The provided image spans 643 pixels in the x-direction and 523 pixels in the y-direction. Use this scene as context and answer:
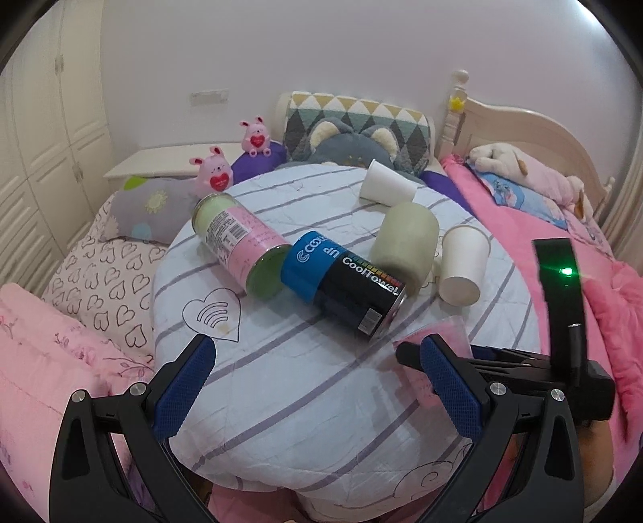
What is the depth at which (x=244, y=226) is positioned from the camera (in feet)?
0.774

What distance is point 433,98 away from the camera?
92.4 centimetres

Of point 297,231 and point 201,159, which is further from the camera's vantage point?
point 201,159

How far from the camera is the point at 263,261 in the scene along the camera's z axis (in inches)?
8.55

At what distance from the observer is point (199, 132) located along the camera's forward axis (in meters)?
1.213

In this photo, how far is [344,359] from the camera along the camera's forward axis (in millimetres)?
214

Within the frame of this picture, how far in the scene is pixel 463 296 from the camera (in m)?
0.247

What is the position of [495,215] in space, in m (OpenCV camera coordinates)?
(0.687, -0.190, 0.751)

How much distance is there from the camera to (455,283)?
242 mm

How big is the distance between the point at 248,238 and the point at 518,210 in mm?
1158

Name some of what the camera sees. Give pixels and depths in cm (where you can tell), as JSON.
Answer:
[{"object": "white headboard", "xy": [523, 129]}, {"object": "pale green mug", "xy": [406, 246], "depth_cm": 24.5}, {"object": "grey plush", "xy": [354, 149], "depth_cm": 87.9}, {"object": "pink-labelled jar", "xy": [241, 241], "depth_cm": 22.6}, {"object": "blue-black CoolTowel can", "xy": [346, 282], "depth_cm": 20.9}, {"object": "white paper cup", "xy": [462, 266], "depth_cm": 24.2}]

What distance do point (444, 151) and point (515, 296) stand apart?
1084mm

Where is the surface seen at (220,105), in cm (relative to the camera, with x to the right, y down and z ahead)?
(-52.8, -88.0, 109.0)

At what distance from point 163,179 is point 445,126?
1.416 m

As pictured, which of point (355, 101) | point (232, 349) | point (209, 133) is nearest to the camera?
point (232, 349)

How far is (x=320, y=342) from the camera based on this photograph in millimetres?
225

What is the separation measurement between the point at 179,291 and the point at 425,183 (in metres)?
0.943

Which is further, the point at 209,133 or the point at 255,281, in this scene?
the point at 209,133
